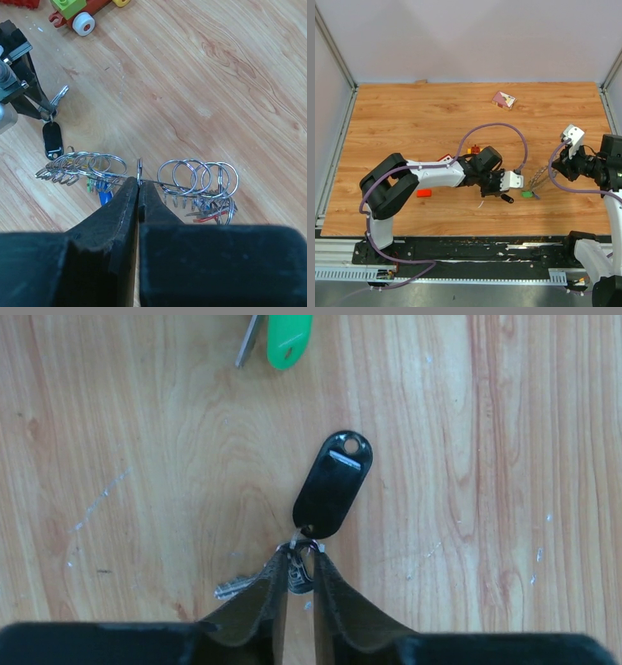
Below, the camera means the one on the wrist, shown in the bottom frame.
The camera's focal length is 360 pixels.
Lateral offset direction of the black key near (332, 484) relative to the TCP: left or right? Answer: Right
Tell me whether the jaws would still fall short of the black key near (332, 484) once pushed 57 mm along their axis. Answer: No
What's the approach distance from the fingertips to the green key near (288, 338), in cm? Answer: About 5.3 cm
